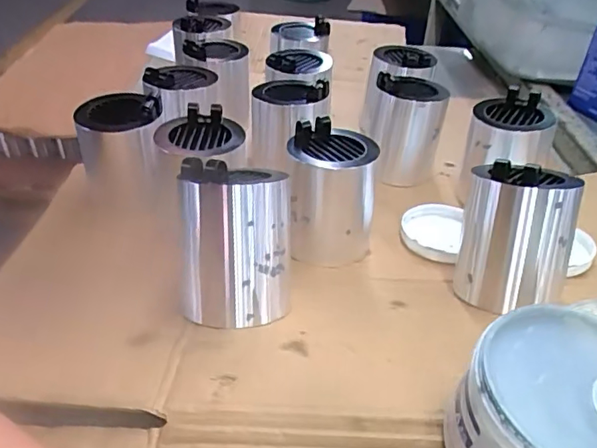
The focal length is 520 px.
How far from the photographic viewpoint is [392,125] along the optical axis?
63.0 centimetres

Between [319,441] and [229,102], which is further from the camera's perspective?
[229,102]

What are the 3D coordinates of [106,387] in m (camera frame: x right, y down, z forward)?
(-0.116, 0.099, 0.316)

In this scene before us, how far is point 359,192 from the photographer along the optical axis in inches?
19.15

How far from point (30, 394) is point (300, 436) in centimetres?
15.8

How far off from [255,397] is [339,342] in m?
0.086

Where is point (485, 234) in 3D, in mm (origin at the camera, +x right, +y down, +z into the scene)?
(157, 9, 441)

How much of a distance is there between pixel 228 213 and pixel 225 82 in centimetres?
34.7

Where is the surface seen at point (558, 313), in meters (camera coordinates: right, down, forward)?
(0.132, 0.045, 0.266)

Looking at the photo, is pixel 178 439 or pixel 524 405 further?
pixel 178 439

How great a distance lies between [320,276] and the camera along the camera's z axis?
50.7 cm

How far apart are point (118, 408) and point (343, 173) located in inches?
10.35

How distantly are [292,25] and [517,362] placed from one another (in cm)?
66.5

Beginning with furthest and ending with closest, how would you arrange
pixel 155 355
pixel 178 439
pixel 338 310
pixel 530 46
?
pixel 530 46 > pixel 338 310 > pixel 155 355 > pixel 178 439

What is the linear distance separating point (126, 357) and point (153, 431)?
6.5 cm

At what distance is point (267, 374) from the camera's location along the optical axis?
13.28 inches

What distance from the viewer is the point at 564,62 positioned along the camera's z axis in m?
0.844

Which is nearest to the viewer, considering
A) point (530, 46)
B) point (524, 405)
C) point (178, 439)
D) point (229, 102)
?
point (524, 405)

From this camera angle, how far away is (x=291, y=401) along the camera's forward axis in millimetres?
316

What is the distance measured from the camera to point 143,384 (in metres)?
0.321

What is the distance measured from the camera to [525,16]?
2.818ft

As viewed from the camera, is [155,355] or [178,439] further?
[155,355]

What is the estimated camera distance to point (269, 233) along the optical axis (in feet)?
1.281
